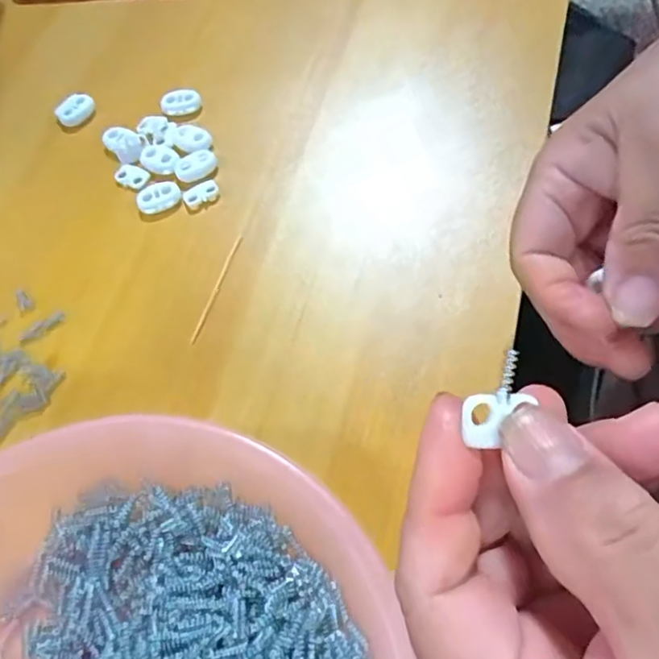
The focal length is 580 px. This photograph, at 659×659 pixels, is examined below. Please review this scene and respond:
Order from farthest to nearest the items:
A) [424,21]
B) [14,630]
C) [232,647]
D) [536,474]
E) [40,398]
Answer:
1. [424,21]
2. [40,398]
3. [14,630]
4. [232,647]
5. [536,474]

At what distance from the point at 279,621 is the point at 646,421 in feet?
0.42

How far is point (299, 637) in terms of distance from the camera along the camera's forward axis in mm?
185

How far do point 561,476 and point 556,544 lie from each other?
14 millimetres

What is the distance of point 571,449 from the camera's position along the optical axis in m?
0.12

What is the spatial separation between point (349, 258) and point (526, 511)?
0.18 metres

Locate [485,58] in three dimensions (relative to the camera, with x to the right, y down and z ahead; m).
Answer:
(0.089, -0.154, 0.332)

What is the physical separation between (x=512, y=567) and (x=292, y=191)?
0.22 m

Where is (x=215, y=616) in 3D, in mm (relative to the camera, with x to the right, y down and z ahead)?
(-38, 96, 194)

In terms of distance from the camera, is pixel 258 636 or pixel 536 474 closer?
pixel 536 474

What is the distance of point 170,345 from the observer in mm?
267

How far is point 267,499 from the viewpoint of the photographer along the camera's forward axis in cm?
20.0

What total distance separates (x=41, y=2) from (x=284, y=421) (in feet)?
1.20

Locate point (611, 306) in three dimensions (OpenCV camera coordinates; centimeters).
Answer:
(9.2, -0.8, 19.0)

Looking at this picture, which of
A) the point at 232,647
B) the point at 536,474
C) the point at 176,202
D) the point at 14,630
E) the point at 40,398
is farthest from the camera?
the point at 176,202

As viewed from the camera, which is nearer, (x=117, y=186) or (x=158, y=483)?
(x=158, y=483)

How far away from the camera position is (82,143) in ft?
1.07

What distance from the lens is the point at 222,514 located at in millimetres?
206

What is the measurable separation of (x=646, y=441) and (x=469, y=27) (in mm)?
295

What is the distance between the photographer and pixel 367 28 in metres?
0.34

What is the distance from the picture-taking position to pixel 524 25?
1.102 ft

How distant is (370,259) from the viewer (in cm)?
27.4

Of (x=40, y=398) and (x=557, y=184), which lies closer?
(x=557, y=184)
